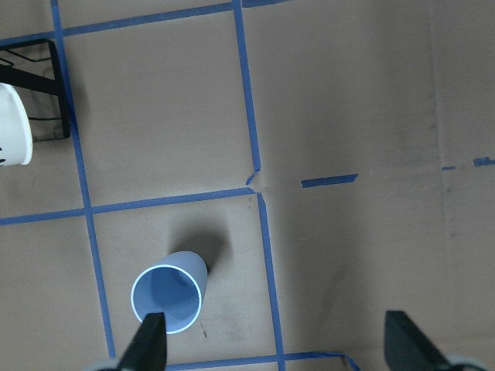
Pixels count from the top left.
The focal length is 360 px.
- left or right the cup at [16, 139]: left
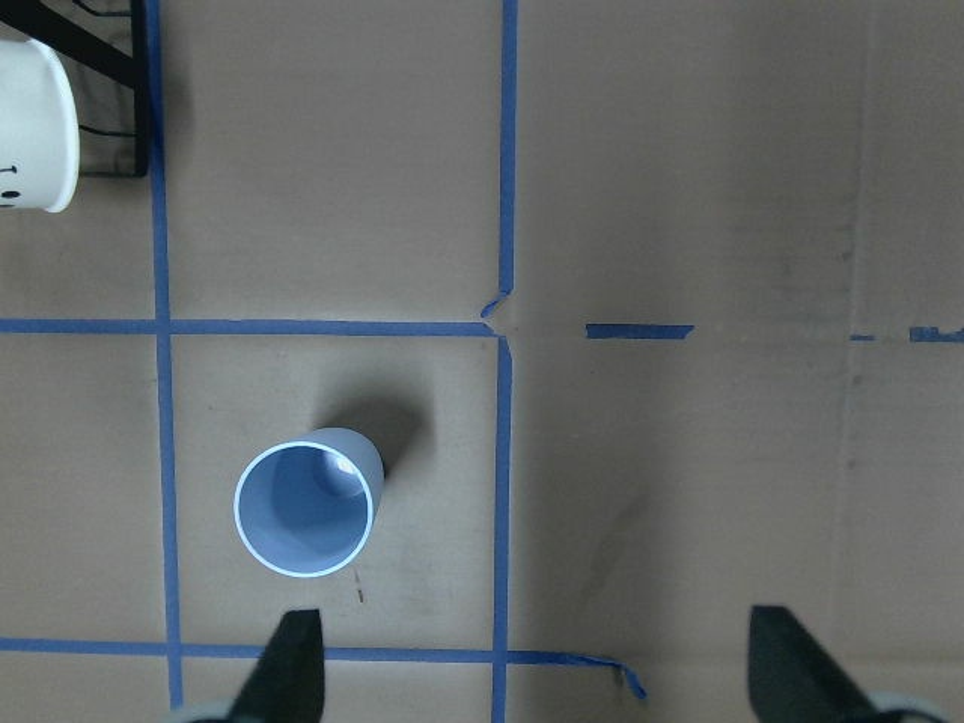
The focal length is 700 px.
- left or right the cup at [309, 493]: left
